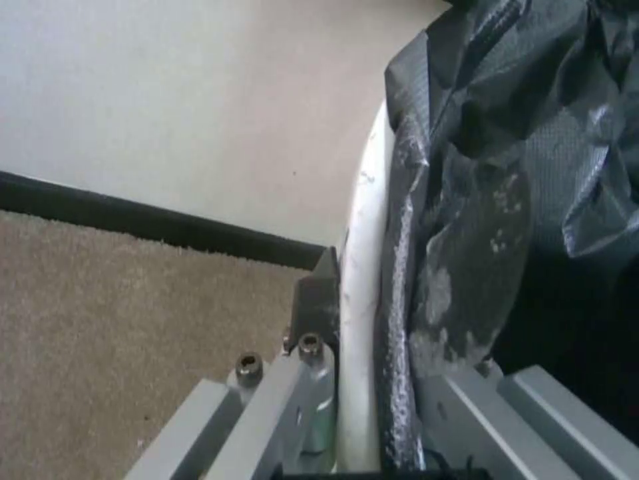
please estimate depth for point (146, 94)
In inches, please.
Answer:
14.4 in
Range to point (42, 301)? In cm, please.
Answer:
41.3 cm
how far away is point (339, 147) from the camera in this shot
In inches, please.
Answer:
17.6 in
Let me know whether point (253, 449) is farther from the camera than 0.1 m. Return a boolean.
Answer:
False
